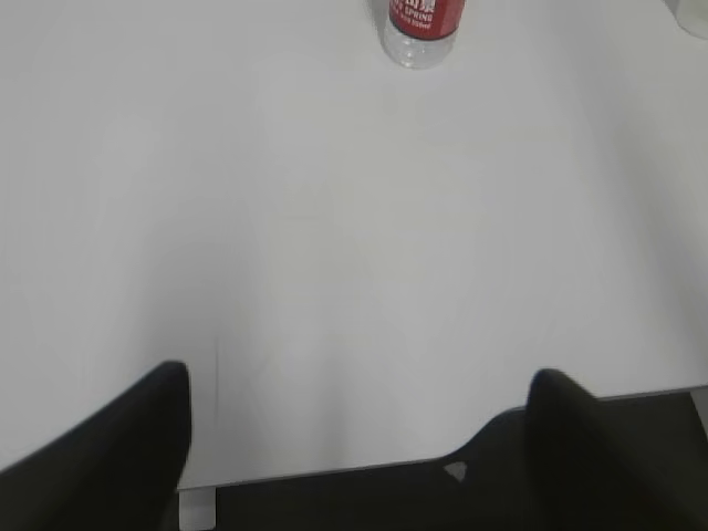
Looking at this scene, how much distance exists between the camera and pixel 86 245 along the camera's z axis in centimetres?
37.6

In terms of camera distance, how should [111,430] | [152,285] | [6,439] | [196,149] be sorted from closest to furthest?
[111,430], [6,439], [152,285], [196,149]

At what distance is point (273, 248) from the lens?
0.383 meters

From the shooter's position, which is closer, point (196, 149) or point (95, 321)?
point (95, 321)

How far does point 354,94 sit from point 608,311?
0.849ft

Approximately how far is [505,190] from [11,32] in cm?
43.5

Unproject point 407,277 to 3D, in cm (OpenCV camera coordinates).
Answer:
(3.7, 2.1, 37.8)

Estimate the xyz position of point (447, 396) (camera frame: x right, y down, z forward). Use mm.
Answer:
(58, 93, 339)

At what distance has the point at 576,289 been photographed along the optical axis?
38.0cm

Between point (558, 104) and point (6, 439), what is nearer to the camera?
point (6, 439)

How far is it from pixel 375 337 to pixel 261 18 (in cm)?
31.8

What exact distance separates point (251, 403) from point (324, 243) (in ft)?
0.392

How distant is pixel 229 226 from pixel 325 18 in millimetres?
233

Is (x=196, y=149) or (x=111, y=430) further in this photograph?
(x=196, y=149)

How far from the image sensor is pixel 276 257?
14.95 inches

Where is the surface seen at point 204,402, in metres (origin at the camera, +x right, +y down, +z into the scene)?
(-0.090, 0.093, 0.329)

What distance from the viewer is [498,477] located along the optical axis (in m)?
0.317

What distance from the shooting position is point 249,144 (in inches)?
16.79

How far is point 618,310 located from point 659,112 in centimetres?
20.0

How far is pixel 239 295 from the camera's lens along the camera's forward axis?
0.364 m

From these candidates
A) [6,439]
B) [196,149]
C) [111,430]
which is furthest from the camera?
[196,149]

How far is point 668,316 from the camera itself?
0.374m

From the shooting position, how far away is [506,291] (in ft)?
1.234
